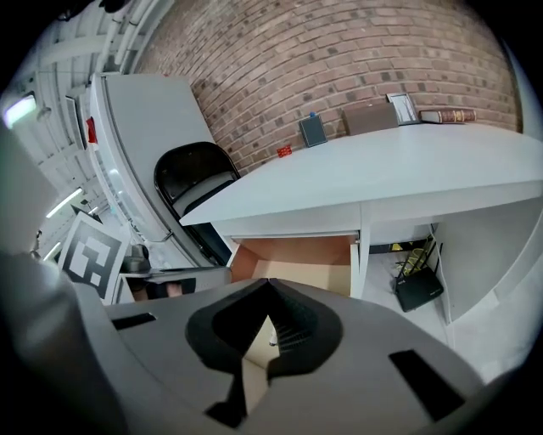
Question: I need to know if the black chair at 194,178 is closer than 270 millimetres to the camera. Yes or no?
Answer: no

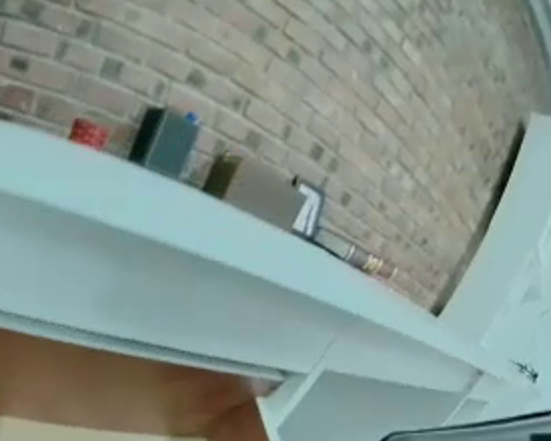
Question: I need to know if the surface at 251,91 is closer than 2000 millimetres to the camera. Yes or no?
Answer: yes

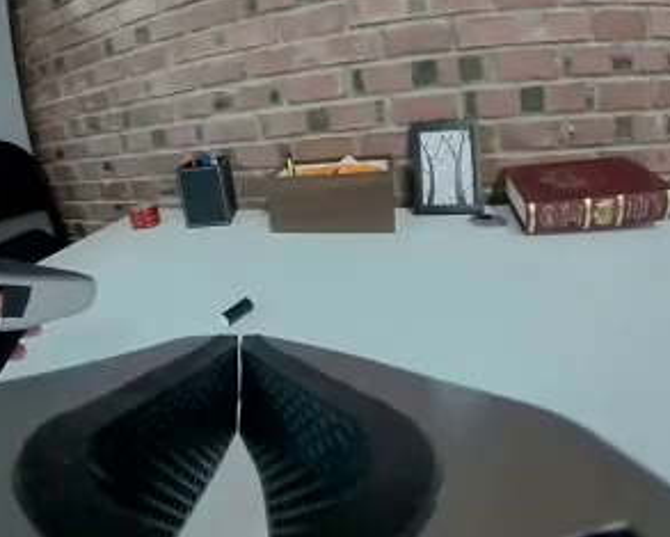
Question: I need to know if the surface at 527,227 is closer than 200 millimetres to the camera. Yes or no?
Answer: no

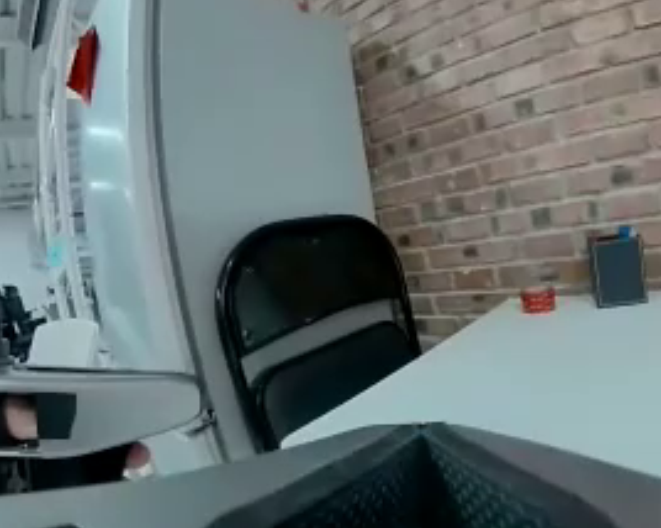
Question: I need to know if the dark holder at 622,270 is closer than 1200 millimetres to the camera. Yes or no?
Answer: yes

